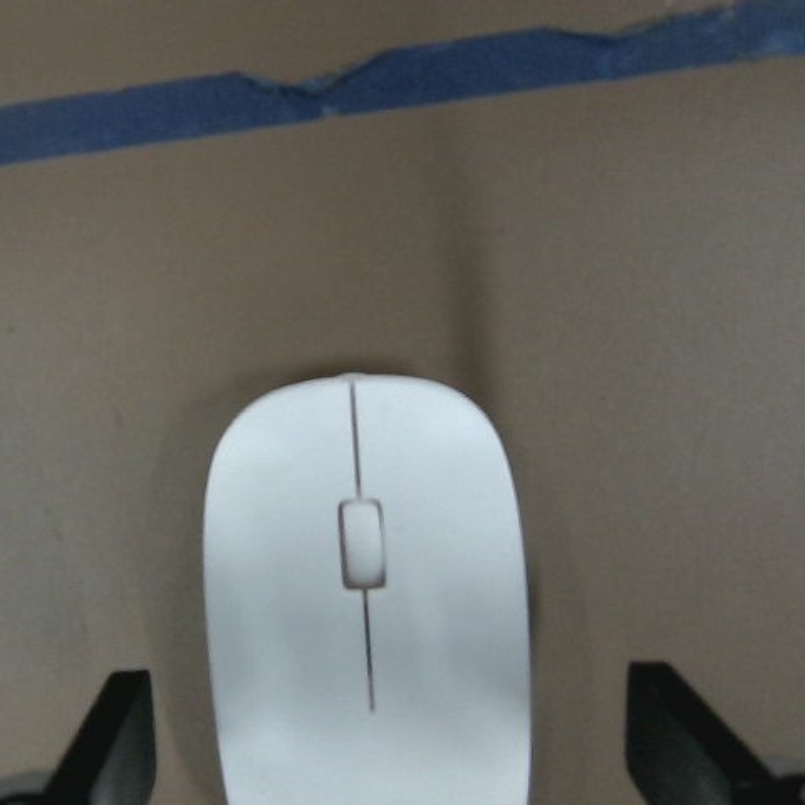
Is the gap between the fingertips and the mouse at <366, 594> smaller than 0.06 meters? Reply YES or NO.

YES.

